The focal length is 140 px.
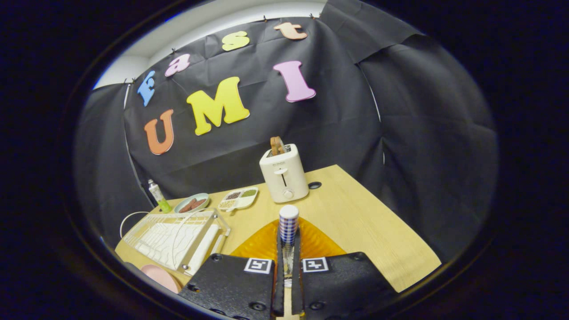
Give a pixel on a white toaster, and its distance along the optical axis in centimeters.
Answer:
(284, 177), 41.6 centimeters

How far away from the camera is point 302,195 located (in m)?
0.438

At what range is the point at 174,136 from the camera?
0.671 meters

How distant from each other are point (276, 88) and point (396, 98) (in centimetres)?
62.1

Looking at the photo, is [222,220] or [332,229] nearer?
[332,229]

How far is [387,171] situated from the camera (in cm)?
73.9

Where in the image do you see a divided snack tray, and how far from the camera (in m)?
(238,198), 0.544 m

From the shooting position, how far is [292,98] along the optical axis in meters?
0.679

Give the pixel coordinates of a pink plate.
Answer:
[161,277]

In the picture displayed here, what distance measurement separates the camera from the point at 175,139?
677 millimetres

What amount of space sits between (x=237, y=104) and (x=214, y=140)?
258 mm

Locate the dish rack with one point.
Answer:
(178, 240)

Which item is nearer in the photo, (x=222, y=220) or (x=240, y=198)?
(x=222, y=220)

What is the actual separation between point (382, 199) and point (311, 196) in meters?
0.719

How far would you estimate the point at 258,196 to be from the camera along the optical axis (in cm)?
55.8

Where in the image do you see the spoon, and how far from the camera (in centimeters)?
(288,224), 9.2 centimeters

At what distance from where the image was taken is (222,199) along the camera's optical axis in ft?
1.839

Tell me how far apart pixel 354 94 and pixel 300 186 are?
0.674 metres

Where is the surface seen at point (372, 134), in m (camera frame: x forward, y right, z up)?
(0.721, 0.490, 0.195)

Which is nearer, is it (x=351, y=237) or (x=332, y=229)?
(x=351, y=237)

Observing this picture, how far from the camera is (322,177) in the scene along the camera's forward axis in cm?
59.7

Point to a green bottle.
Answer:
(158, 196)

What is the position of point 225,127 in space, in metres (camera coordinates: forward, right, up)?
(0.699, -0.340, 0.221)
